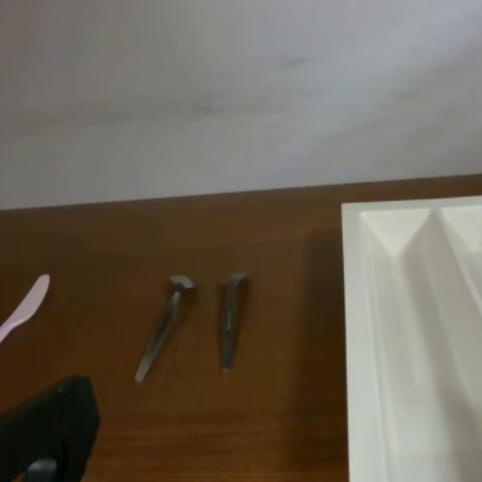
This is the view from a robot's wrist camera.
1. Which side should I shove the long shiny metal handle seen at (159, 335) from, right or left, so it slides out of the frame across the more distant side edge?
left
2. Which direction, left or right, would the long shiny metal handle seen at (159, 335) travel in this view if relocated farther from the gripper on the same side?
left
